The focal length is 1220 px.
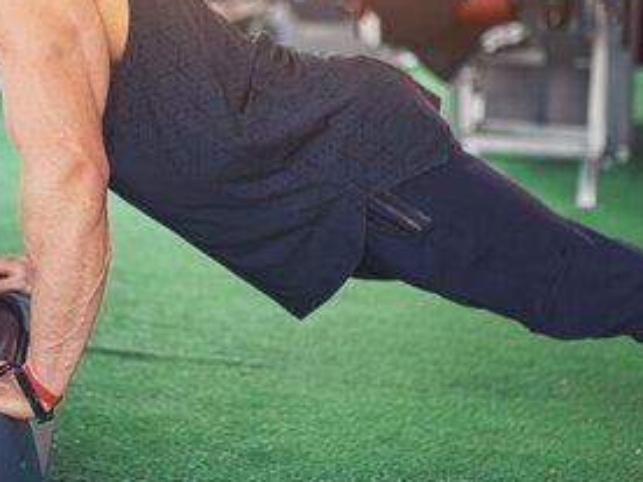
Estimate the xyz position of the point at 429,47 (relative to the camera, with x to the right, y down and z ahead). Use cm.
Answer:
(36, -65, 411)

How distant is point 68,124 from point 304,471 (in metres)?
0.90

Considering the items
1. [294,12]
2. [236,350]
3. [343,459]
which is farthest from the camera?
[294,12]

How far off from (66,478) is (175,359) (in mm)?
564

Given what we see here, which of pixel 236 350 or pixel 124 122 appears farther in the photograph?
pixel 236 350

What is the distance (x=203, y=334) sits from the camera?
2634 millimetres

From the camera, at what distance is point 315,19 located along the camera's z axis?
989cm

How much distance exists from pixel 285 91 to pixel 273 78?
0.02 m

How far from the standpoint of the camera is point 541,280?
1.50 m

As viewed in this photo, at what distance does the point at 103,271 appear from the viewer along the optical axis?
1.32 meters

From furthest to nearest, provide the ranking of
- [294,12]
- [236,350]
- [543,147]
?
[294,12], [543,147], [236,350]

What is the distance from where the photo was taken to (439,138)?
1.46 metres

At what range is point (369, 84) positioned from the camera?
4.72 feet

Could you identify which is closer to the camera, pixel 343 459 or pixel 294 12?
pixel 343 459

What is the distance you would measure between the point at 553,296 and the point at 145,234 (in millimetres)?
2201

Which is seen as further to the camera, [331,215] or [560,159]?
[560,159]

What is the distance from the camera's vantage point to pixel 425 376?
2401mm

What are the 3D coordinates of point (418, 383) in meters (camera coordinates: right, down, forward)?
(0.18, 0.27, 2.36)

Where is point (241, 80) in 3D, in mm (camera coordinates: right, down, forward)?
(-93, -185, 1397)

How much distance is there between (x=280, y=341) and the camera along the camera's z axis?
2.59m

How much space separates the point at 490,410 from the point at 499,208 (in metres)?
0.82

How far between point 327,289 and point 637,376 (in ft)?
3.66

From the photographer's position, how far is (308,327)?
268 centimetres
